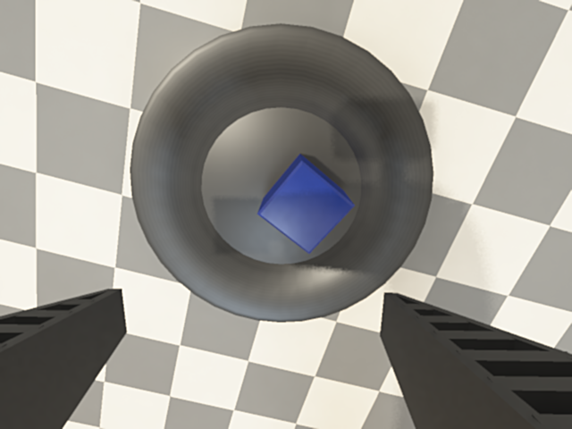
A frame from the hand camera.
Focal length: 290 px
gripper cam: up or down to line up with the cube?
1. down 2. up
2

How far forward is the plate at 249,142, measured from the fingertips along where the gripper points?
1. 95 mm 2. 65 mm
1

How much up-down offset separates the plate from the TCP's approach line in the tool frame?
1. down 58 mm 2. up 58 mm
2

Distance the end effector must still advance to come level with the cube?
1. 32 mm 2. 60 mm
2

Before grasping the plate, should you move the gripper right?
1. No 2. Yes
1

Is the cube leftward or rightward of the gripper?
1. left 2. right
2

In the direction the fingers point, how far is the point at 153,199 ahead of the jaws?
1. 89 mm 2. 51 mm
1

